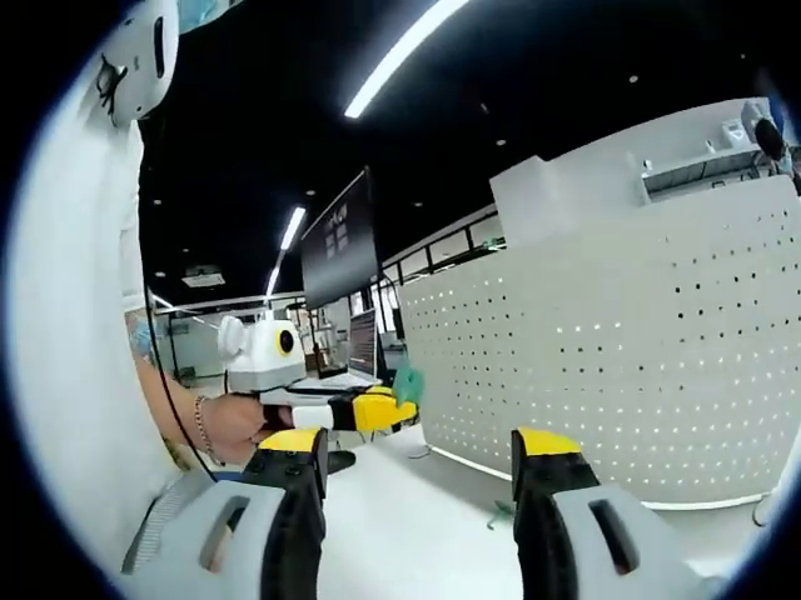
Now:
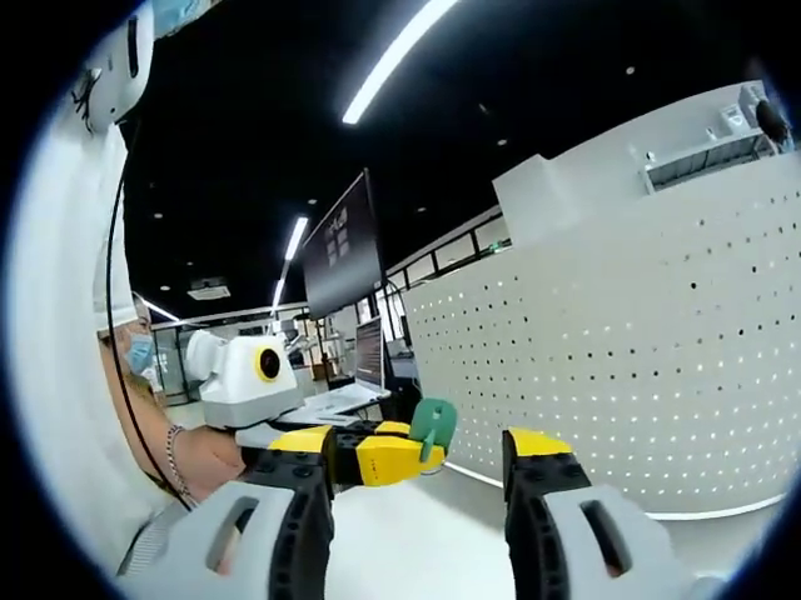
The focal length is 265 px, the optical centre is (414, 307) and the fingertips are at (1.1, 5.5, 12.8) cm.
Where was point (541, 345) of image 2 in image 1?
[532, 340]
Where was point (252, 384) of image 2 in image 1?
[273, 357]
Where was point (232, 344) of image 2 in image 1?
[256, 328]
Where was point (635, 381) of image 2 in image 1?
[622, 375]
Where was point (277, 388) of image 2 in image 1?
[291, 361]
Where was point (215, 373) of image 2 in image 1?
[242, 349]
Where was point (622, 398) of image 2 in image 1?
[610, 390]
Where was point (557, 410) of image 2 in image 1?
[548, 400]
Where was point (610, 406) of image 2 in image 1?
[598, 398]
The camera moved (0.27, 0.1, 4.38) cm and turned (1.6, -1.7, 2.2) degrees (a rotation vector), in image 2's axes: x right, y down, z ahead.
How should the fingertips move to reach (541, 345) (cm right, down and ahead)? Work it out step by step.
Same point in image 1: (532, 340)
Lens distortion: too large to triangulate
Depth by eye ≈ 29.1 cm
Right of the camera ≈ 15.2 cm
Down from the camera ≈ 4.6 cm
From the fingertips = (right, down, depth) - fingertips = (15.2, 4.6, 29.1) - (1.1, 5.5, 12.8) = (14.1, -0.9, 16.3) cm
Is that point where the fingertips would close? no
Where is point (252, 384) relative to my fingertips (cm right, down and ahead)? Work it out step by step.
Same point in image 1: (273, 357)
Lens distortion: too large to triangulate
Depth by eye ≈ 15.2 cm
Right of the camera ≈ -11.2 cm
Down from the camera ≈ 5.3 cm
From the fingertips = (right, down, depth) - fingertips = (-11.2, 5.3, 15.2) - (1.1, 5.5, 12.8) = (-12.3, -0.2, 2.4) cm
Is that point where the fingertips would close? no
